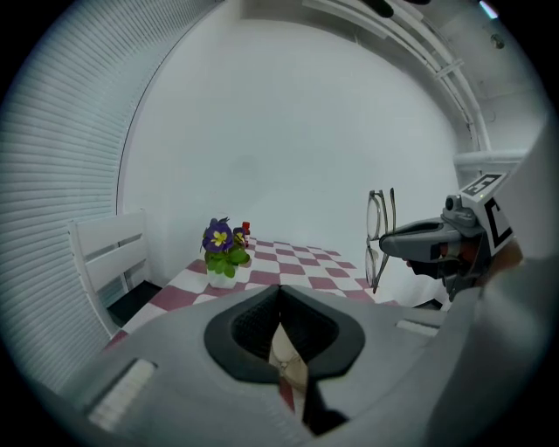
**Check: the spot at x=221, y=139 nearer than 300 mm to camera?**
No.

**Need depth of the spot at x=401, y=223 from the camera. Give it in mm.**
750 mm.

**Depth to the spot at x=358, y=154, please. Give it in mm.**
643 mm.

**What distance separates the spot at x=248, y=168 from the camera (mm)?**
618 mm.

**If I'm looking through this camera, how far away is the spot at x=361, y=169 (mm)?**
661 mm.

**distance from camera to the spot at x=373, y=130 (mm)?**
622 mm.

